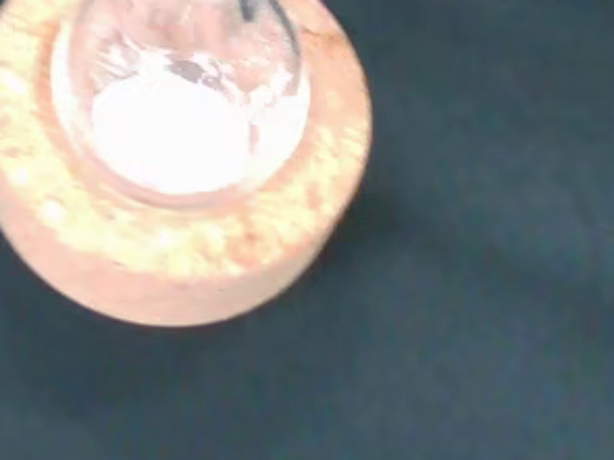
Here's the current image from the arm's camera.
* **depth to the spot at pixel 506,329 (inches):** 11
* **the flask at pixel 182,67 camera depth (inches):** 9
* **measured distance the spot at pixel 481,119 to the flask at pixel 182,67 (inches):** 4
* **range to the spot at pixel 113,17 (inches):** 9
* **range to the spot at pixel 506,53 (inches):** 12
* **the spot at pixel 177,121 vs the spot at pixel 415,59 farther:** spot at pixel 415,59
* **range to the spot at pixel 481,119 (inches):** 12
